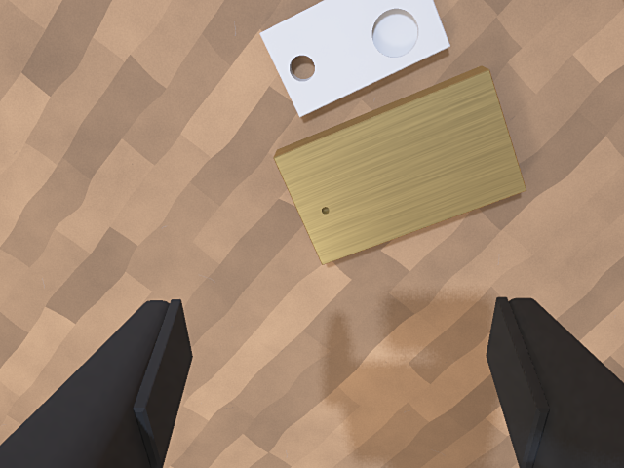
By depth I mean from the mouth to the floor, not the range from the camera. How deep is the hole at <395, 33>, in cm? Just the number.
0.6
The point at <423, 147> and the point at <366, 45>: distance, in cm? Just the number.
5.8
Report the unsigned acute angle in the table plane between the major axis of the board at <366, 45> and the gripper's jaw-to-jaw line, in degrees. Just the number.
24
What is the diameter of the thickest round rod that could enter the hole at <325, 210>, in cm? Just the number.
0.4
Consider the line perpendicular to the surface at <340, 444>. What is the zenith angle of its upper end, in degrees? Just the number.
0
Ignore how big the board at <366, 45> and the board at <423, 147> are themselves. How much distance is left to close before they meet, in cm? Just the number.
1.3
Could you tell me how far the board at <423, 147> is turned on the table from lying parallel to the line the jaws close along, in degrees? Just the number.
22
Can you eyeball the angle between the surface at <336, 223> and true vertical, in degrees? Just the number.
90
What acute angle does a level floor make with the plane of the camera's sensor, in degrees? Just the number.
22
